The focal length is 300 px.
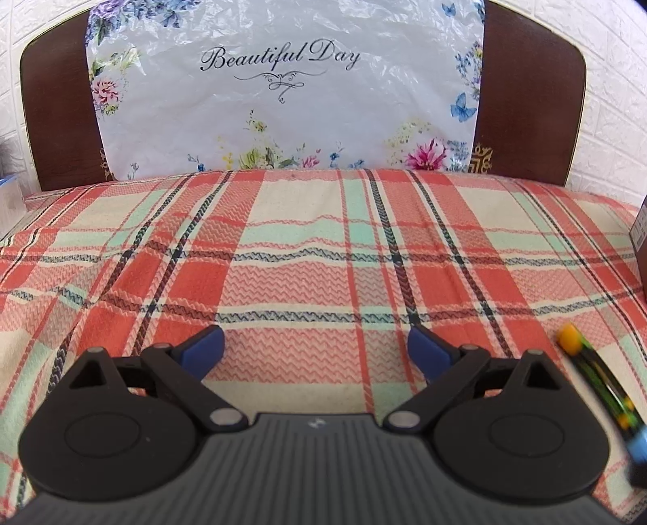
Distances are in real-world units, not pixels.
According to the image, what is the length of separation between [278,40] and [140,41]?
0.161 m

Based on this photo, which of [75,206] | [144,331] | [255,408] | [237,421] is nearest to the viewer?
[237,421]

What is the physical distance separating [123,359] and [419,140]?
0.357m

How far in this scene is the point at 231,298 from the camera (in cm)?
16.8

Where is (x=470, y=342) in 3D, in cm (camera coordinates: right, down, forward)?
(8.5, 4.5, 14.5)

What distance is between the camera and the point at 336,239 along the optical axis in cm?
21.1

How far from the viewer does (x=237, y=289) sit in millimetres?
174

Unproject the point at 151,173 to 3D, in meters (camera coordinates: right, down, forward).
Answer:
(-0.211, -0.112, 0.339)

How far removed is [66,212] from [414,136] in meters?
0.420

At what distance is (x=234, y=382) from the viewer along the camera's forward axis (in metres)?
0.128

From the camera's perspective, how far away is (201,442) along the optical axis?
53 mm

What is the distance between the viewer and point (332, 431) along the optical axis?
58 mm

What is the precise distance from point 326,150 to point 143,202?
20.8cm

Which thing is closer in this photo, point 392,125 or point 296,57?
point 296,57

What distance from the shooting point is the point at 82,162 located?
1.030ft

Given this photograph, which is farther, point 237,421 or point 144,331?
point 144,331

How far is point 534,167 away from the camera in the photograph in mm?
341

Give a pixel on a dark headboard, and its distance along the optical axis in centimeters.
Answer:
[530,101], 28.4 centimeters

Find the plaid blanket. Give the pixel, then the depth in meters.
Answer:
(316, 250), 0.201 meters
